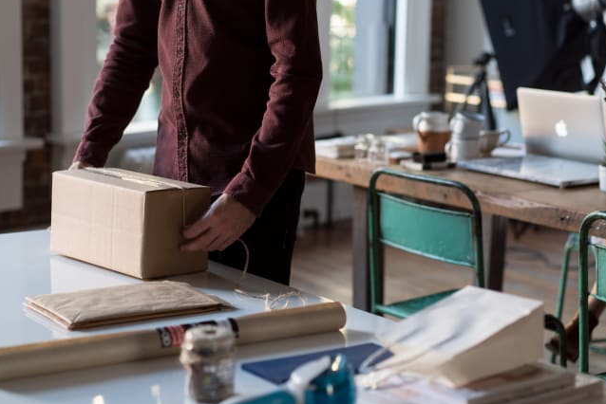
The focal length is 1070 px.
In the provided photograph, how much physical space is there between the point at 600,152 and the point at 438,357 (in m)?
2.18

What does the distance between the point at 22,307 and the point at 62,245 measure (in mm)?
338

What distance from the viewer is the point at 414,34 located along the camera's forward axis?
6265 millimetres

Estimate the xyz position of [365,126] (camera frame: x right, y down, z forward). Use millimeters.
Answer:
(355, -430, 6086)

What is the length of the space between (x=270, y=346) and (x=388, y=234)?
143cm

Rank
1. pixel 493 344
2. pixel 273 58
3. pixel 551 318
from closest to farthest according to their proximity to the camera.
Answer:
pixel 493 344, pixel 273 58, pixel 551 318

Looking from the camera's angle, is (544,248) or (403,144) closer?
(403,144)

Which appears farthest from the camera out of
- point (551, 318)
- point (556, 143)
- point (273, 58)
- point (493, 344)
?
point (556, 143)

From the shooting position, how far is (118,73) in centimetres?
232

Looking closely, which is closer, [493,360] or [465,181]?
[493,360]

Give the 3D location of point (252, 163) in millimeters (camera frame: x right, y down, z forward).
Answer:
(-91, -69, 1914)

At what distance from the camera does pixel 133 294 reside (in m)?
1.71

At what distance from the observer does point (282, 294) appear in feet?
5.88

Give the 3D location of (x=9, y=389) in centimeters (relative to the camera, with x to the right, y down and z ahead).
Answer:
(-38, 24, 137)

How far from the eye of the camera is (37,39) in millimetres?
4655

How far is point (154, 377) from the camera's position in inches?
55.6

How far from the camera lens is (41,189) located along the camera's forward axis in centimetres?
482

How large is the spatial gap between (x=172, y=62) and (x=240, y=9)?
7.9 inches

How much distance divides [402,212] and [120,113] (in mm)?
902

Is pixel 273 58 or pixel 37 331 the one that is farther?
pixel 273 58

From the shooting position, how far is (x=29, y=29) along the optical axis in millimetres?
4612

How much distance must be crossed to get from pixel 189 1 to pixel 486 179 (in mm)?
1321

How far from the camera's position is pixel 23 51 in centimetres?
461
